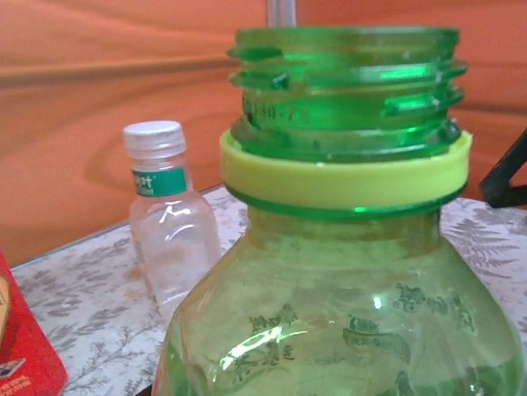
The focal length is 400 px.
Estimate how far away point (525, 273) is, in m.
0.410
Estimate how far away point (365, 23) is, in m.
0.624
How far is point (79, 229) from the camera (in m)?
0.524
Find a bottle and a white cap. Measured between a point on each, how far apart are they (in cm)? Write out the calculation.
Bottle: at (172, 219), depth ≈ 29.4 cm
White cap: at (151, 139), depth ≈ 27.0 cm
Gap across the image ≈ 5.2 cm
Depth gap = 29.4 − 27.0 = 2.4 cm
Straight-line distance = √(gap across the image² + depth gap²) = √(5.2² + 2.4²) = 5.7 cm
